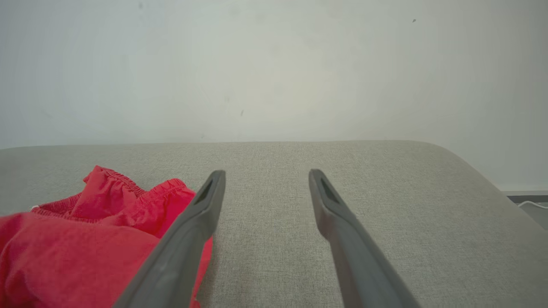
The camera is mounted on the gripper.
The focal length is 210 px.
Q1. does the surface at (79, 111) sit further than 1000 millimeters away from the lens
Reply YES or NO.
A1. NO

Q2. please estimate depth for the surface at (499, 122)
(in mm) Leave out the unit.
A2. 516

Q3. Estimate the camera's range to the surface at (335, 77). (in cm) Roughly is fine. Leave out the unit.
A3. 48

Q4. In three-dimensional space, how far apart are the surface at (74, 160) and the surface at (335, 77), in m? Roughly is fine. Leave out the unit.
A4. 0.54

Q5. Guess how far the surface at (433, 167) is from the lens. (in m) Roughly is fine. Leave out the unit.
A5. 0.33

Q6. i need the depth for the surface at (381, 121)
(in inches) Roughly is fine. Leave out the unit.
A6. 21

